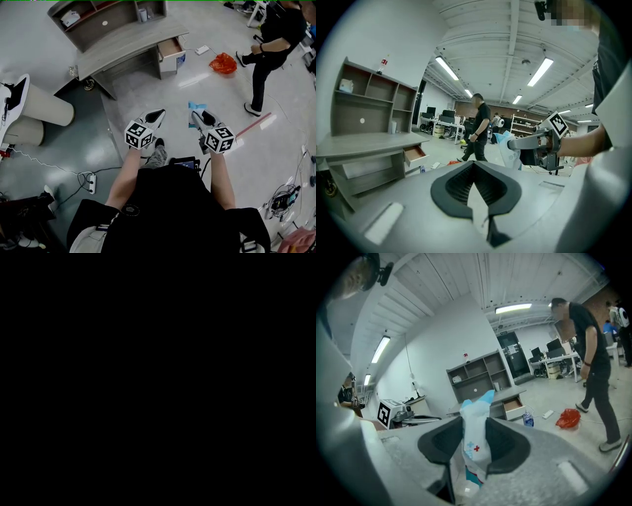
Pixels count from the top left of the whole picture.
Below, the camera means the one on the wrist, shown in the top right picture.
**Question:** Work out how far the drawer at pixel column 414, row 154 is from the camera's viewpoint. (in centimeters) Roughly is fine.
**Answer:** Roughly 60 cm

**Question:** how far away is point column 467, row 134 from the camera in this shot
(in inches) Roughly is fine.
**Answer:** Roughly 89 in

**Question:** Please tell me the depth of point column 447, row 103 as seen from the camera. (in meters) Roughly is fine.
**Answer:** Roughly 5.25 m

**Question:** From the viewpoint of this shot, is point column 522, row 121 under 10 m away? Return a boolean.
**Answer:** True

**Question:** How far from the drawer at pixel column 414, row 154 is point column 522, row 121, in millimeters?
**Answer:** Roughly 5195 mm

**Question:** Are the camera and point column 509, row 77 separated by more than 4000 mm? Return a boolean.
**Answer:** False

